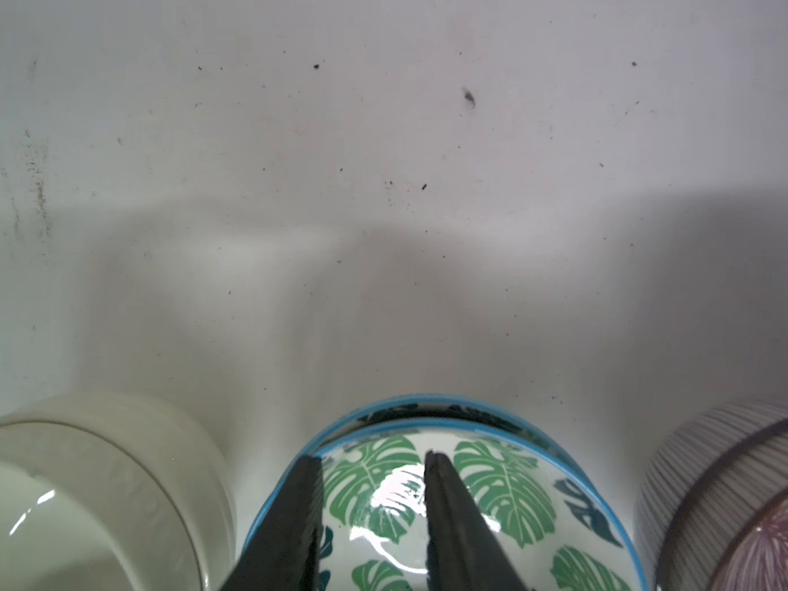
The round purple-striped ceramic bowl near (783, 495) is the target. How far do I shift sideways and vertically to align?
right 4.1 inches, down 0.2 inches
